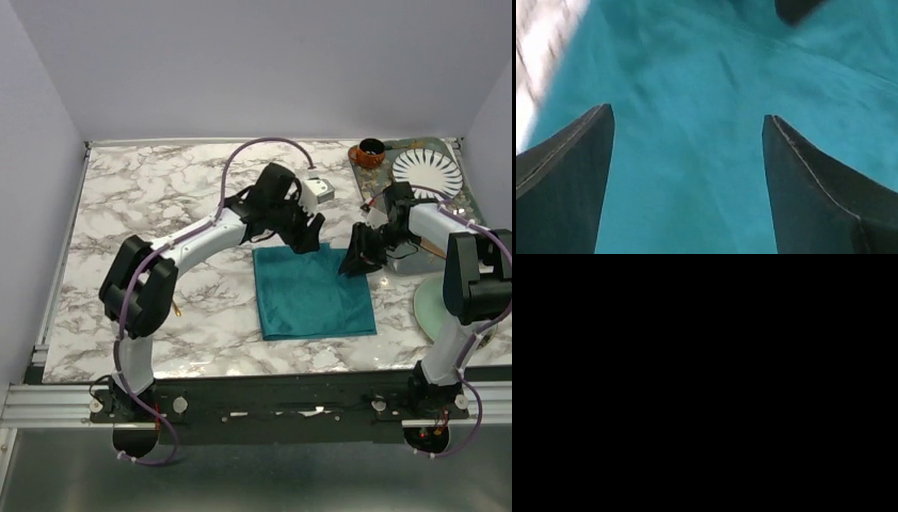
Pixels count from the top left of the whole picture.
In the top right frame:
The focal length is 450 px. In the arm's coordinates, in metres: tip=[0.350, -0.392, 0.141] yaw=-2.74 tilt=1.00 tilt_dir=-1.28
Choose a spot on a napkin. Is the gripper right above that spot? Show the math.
Napkin: at (723, 167)
Where the gripper would land: (659, 124)
Gap right in the image ~ 0.039 m
Gap up in the image ~ -0.026 m
Image right, in the arm's axes = (cos(yaw), sin(yaw)) = (cos(-2.74), sin(-2.74)) = (-0.920, -0.391)
Image up, in the arm's axes = (-sin(yaw), cos(yaw)) = (0.391, -0.920)
Move = gap right * image right + gap up * image up = 0.039 * (-0.920, -0.391) + (-0.026) * (0.391, -0.920) = (-0.046, 0.009) m
Goal = tip + move = (0.350, -0.392) + (-0.046, 0.009) = (0.304, -0.383) m
Distance to move = sqrt((-0.046)**2 + 0.009**2) = 0.047 m
Lined up (within 0.02 m)? 0.047 >= 0.02, so no
